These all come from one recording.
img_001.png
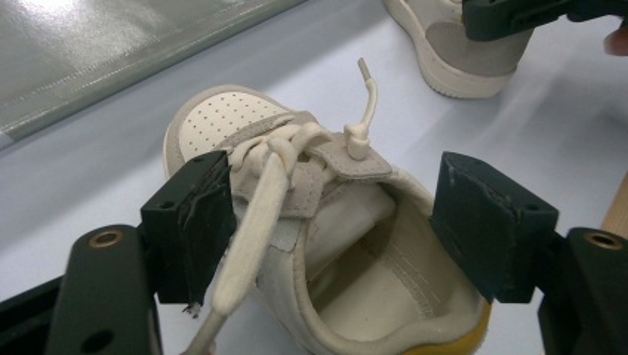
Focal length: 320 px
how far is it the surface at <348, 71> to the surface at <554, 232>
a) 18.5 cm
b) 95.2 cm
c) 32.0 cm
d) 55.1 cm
a)

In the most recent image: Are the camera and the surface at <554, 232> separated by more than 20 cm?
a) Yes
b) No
b)

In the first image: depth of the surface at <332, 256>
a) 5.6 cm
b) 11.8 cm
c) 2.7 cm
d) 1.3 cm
b)

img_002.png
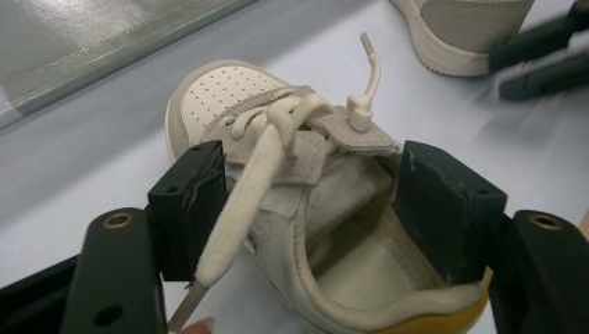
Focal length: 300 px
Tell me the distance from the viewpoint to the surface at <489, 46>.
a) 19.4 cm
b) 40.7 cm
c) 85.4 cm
a)

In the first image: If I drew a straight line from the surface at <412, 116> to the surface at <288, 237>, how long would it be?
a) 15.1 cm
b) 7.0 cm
a)

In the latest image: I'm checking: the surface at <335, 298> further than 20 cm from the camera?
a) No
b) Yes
a)

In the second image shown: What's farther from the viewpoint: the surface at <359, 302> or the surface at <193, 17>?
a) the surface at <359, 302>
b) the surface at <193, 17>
b)

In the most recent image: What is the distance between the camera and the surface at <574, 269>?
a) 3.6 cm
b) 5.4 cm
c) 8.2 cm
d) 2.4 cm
b)

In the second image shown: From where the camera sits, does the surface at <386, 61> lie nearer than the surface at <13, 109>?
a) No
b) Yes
a)

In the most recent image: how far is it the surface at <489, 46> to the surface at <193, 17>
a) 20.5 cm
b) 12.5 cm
a)

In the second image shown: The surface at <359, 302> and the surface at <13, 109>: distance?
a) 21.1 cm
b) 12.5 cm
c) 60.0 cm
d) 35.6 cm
a)

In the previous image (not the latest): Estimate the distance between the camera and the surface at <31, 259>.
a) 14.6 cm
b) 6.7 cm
a)

